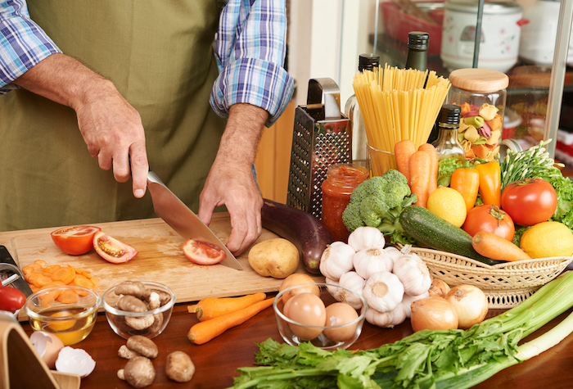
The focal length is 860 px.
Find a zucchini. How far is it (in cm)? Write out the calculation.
Location: (439, 233)
Edges: (401, 213), (498, 263)
Size in pixels = √((498 - 401)² + (263 - 213)²) = 109 px
Real size ≈ 16.7 cm
Distance from the camera = focal length × real size / size in pixels = 860 × 16.7 / 109 = 131.8 cm
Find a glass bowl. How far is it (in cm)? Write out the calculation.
Location: (320, 331)
Edges: (275, 316), (363, 322)
Size in pixels = √((363 - 275)² + (322 - 316)²) = 88 px
Real size ≈ 12.4 cm
Distance from the camera = focal length × real size / size in pixels = 860 × 12.4 / 88 = 121.2 cm
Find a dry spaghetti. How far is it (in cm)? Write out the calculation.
Location: (399, 104)
Edges: (361, 112), (447, 93)
Size in pixels = √((447 - 361)² + (112 - 93)²) = 88 px
Real size ≈ 15.0 cm
Distance from the camera = focal length × real size / size in pixels = 860 × 15.0 / 88 = 146.6 cm
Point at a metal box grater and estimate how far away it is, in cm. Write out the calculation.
Location: (316, 145)
Edges: (304, 210), (329, 79)
Size in pixels = √((329 - 304)² + (210 - 79)²) = 133 px
Real size ≈ 23.9 cm
Distance from the camera = focal length × real size / size in pixels = 860 × 23.9 / 133 = 154.5 cm
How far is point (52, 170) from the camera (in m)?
1.739
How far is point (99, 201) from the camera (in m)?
1.746
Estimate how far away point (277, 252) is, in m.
1.397
